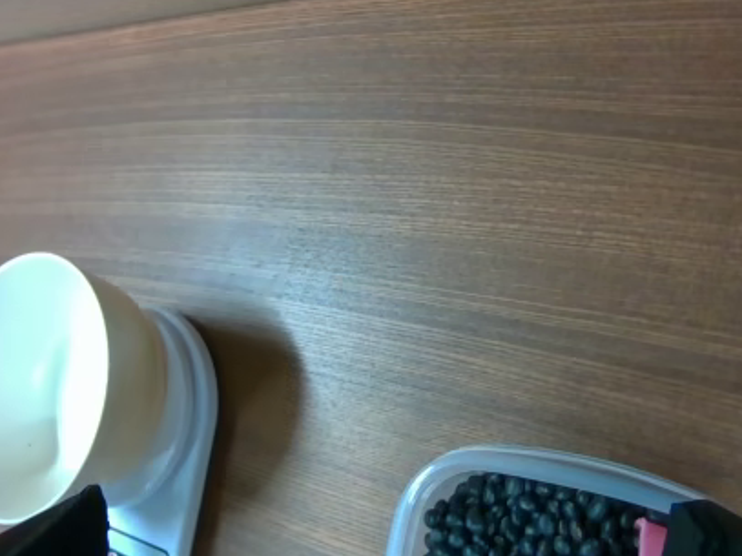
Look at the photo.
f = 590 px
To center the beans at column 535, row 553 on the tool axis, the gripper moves 6.1 cm to the right and 13.4 cm down.
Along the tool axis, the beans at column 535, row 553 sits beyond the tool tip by 12.1 cm.
